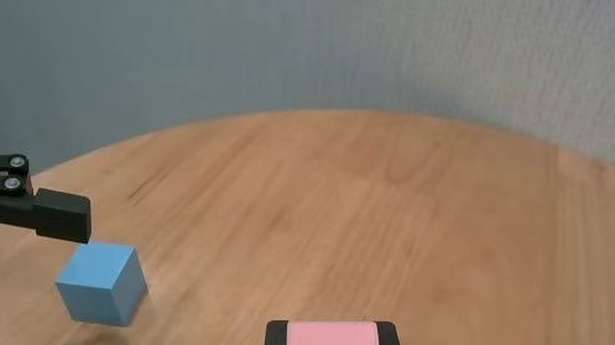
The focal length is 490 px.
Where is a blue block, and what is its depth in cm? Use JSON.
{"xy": [102, 286], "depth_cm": 23.4}
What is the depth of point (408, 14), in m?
0.414
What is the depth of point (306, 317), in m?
0.259
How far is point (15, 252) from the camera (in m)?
0.294
